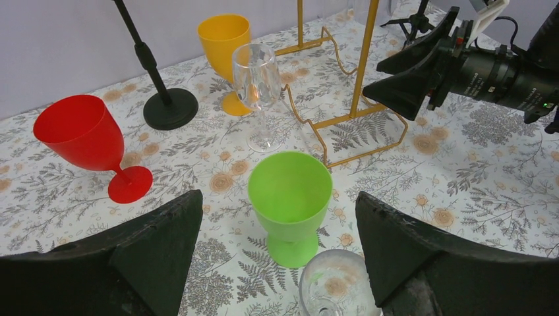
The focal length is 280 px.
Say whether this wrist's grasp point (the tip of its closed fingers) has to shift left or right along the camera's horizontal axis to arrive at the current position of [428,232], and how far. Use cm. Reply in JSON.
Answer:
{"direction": "right", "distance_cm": 4.9}

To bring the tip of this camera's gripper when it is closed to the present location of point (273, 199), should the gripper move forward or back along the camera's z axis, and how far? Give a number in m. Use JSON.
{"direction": "forward", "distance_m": 0.187}

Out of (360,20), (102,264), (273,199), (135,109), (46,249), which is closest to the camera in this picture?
(102,264)

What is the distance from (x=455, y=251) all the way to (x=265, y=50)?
1.226 feet

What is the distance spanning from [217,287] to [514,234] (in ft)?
1.405

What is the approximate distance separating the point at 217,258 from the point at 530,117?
438 mm

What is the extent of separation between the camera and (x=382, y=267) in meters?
0.110

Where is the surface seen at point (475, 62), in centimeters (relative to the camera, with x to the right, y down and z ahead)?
(22.2, -11.2, 31.9)

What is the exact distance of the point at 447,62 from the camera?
30.2 cm

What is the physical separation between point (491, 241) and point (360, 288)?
205 millimetres

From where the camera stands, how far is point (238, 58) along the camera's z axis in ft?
1.295

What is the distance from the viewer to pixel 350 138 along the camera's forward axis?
522 millimetres

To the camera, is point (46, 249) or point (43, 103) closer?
point (46, 249)

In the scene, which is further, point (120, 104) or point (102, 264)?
point (120, 104)

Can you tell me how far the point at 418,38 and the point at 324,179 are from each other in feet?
1.776

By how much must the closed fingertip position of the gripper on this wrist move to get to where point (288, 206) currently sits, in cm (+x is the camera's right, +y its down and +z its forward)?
(1.1, 3.7, 20.0)

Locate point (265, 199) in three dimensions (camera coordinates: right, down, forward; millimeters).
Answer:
(-17, 44, 325)

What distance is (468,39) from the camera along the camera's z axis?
0.302 m

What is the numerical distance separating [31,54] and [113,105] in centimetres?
15.8

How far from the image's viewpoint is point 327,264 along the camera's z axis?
1.273 feet

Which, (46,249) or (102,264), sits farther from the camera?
(46,249)

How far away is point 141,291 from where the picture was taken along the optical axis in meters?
0.086

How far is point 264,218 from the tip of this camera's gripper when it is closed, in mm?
122

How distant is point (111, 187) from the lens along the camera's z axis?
1.571 feet

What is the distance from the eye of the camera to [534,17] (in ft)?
2.127

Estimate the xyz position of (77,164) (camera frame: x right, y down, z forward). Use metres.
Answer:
(-0.269, 0.004, 0.371)

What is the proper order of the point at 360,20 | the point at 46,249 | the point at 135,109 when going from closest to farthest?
the point at 46,249 → the point at 135,109 → the point at 360,20
